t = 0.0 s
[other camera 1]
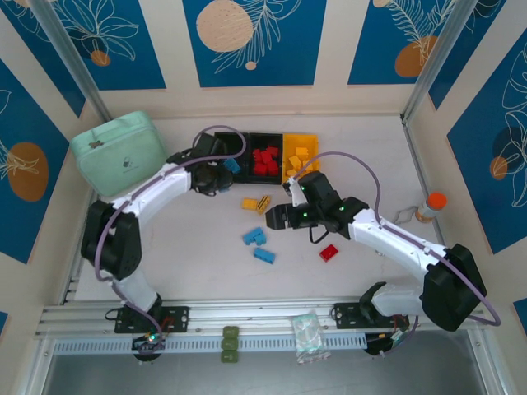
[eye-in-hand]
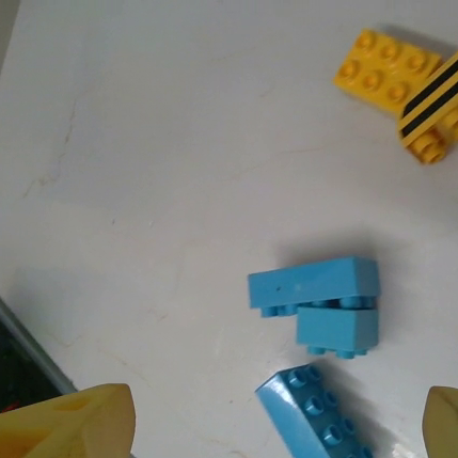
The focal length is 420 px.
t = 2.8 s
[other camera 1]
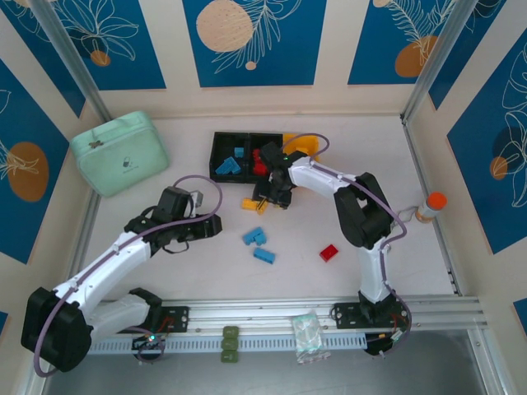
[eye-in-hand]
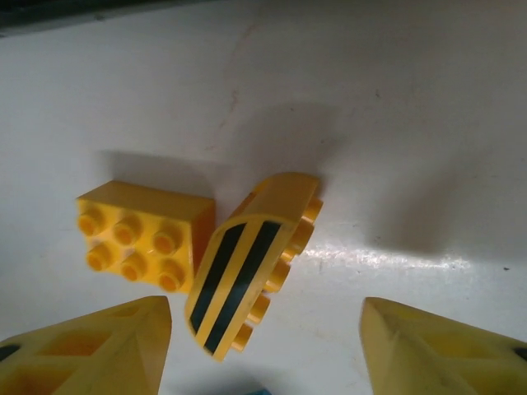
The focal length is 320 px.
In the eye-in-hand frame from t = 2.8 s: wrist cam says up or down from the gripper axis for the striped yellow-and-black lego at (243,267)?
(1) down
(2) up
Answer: 2
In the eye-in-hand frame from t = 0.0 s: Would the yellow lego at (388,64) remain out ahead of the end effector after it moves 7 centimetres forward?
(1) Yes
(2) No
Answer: 1
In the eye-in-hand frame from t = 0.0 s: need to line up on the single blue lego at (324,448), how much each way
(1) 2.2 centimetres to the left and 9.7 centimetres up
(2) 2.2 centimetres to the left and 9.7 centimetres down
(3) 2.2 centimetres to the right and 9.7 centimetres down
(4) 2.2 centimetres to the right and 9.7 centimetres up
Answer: 3
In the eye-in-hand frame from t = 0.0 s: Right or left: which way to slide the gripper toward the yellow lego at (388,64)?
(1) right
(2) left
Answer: 1
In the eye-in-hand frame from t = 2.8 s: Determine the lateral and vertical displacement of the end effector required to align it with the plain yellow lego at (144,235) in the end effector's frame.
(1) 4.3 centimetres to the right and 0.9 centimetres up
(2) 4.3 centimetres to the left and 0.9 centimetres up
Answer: 2
